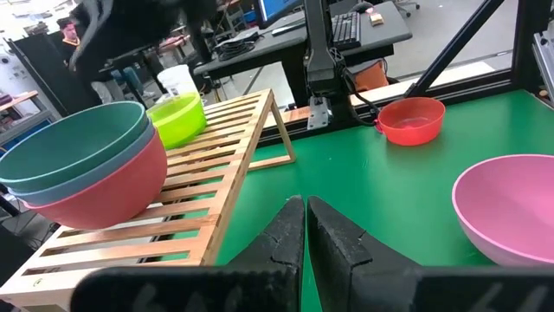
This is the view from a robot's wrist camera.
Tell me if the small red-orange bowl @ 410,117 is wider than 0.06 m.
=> Yes
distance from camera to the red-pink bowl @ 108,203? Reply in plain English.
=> Relative to the camera, the red-pink bowl @ 108,203 sits at a depth of 0.271 m.
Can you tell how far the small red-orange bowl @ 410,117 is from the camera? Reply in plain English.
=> The small red-orange bowl @ 410,117 has a depth from the camera of 0.589 m.
